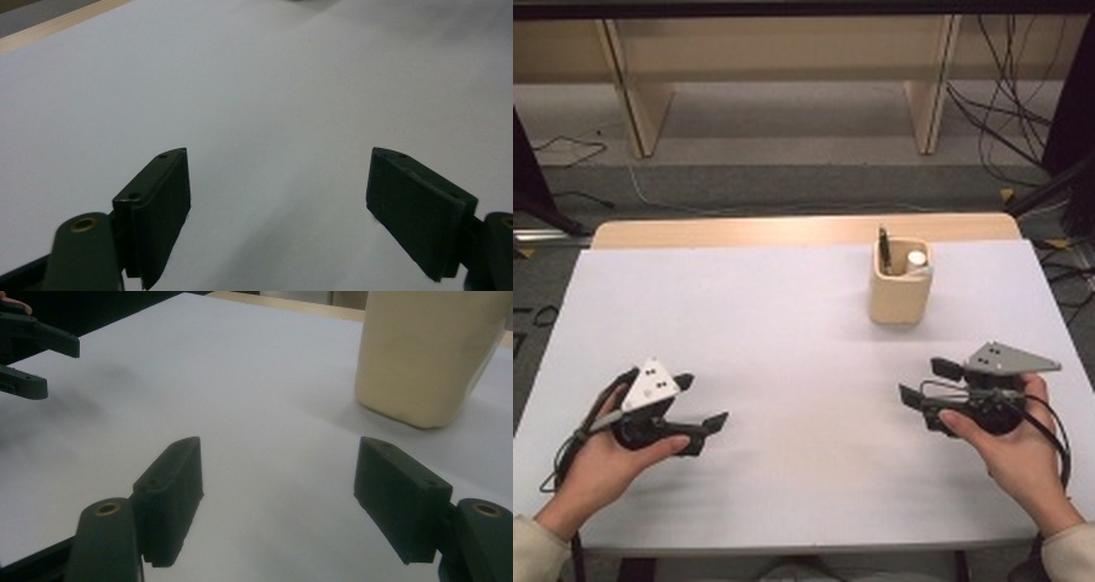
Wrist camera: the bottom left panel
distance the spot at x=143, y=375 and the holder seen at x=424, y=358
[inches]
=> About 12.4 inches
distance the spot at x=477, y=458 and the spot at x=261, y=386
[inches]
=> About 8.0 inches
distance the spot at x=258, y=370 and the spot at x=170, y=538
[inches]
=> About 10.8 inches
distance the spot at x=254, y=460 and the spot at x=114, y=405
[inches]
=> About 7.5 inches
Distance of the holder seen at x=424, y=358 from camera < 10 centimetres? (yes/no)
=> No
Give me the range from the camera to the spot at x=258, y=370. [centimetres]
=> About 32.1 centimetres
